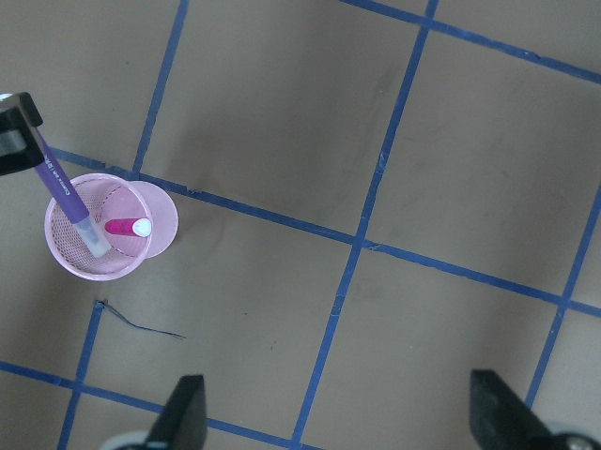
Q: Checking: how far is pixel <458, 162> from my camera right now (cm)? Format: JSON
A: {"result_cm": 46.5}
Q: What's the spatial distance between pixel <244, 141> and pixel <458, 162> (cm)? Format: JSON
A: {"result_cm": 22.8}
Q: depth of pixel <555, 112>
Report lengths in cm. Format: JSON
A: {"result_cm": 46.3}
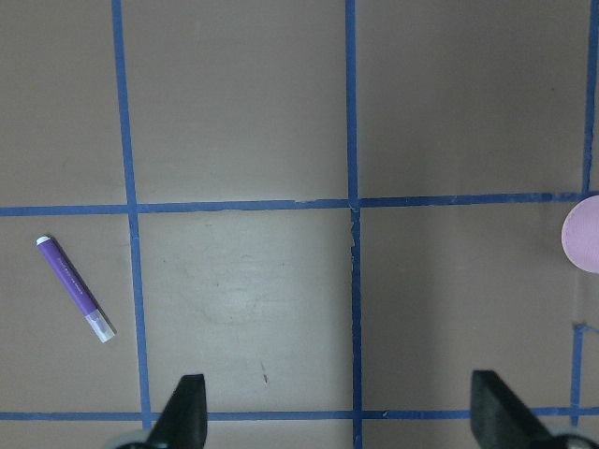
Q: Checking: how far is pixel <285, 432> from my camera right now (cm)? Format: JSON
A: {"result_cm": 49.6}
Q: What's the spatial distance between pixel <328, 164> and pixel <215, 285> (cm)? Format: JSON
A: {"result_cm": 18.1}
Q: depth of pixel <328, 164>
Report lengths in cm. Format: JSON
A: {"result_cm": 45.9}
